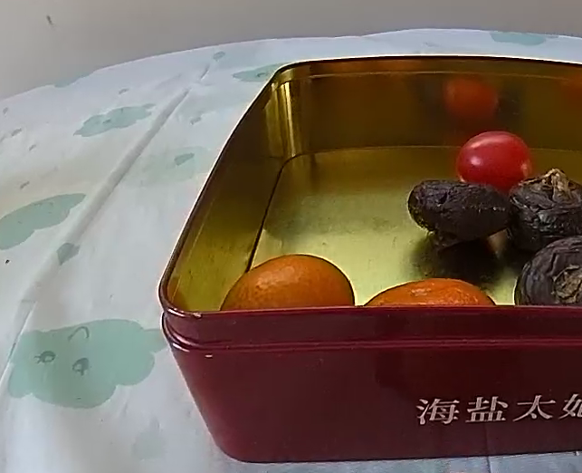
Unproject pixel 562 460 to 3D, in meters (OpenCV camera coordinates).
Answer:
(0.070, 0.057, 0.123)

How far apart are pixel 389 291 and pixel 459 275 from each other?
0.195ft

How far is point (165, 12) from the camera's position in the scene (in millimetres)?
611

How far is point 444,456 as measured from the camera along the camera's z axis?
0.428 feet

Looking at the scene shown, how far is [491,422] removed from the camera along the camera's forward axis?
121 mm

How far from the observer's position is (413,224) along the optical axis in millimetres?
220

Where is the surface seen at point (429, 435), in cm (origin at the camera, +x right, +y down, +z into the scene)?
(3.3, 4.8, 12.6)

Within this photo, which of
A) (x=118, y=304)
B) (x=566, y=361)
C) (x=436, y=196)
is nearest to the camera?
(x=566, y=361)

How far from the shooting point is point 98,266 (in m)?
0.23

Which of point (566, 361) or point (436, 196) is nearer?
point (566, 361)

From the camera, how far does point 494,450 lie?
5.00 inches

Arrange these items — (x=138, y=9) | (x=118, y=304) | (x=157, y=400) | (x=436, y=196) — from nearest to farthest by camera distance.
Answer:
1. (x=157, y=400)
2. (x=436, y=196)
3. (x=118, y=304)
4. (x=138, y=9)

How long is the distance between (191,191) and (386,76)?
0.11 meters

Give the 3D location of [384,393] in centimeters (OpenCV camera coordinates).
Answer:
(2.1, 3.5, 11.9)

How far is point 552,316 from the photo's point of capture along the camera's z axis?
10.1cm

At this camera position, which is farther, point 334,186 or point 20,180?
point 20,180

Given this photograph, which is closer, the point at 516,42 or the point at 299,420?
the point at 299,420

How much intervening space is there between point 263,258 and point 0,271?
0.14 metres

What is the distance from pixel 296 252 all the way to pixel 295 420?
94mm

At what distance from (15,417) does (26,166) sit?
24.0cm

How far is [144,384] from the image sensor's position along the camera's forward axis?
173 mm

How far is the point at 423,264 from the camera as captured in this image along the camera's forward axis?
0.650 feet

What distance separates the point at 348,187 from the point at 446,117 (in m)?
0.06
